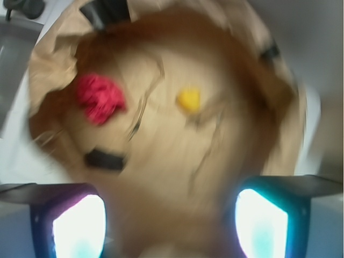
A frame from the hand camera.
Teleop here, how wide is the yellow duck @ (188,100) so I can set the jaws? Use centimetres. Something like 3.4cm.
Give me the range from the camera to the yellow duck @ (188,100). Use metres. 0.252m.
